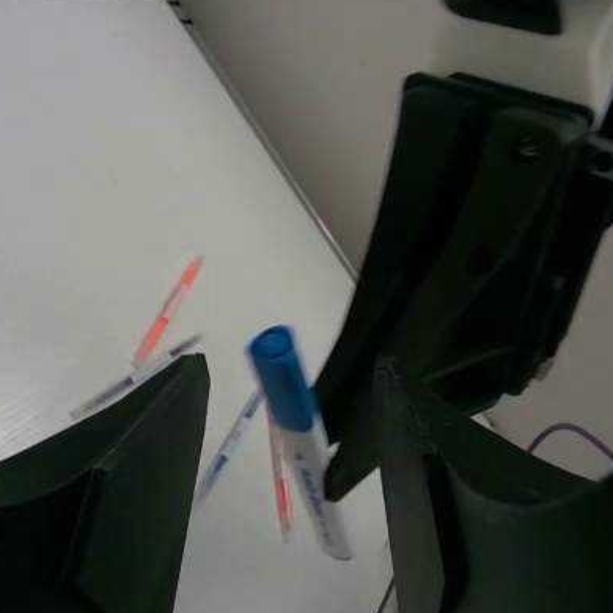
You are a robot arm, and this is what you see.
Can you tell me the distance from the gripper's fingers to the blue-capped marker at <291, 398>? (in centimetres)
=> 1.0 cm
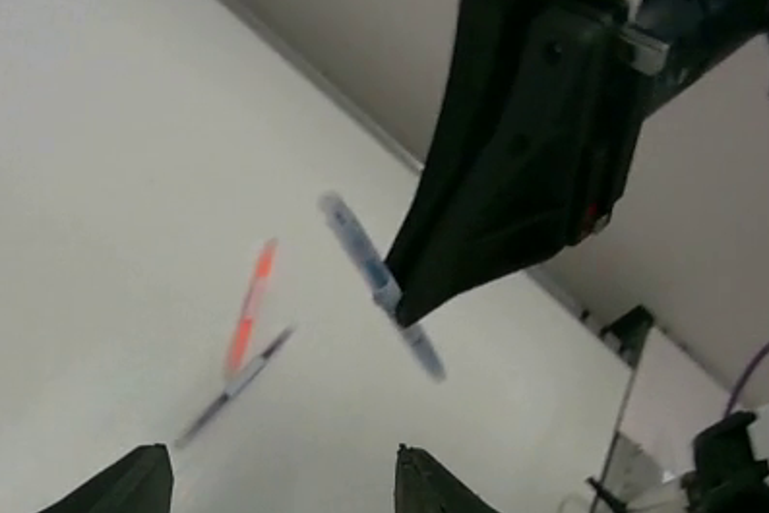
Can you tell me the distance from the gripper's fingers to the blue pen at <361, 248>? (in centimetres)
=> 15.0 cm
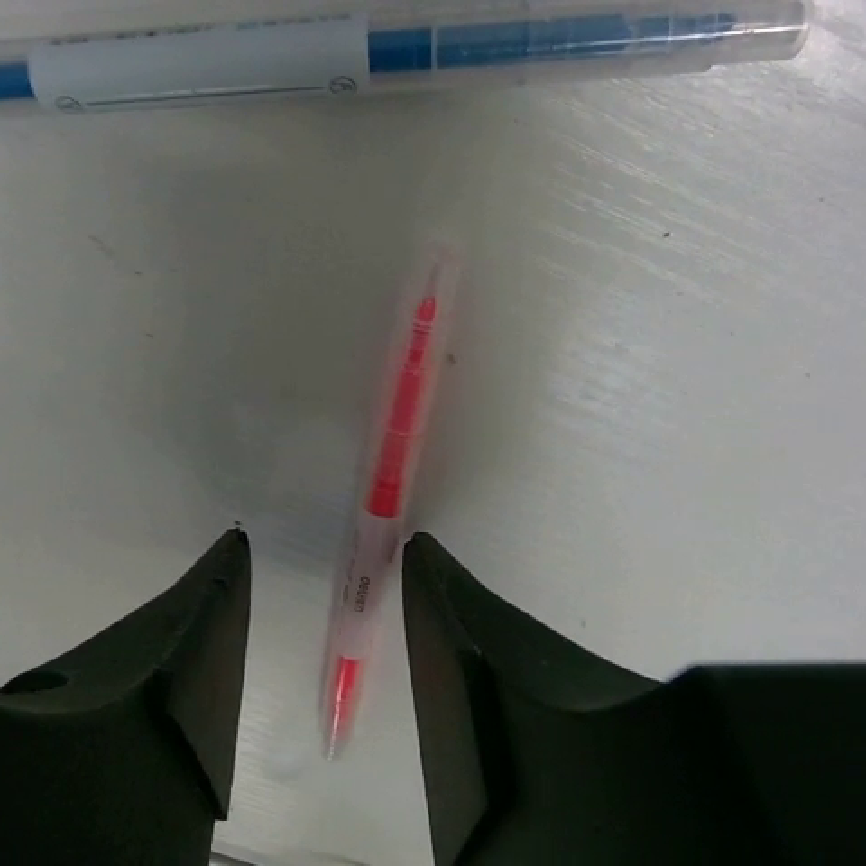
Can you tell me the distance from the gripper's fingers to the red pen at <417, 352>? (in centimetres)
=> 4.8 cm
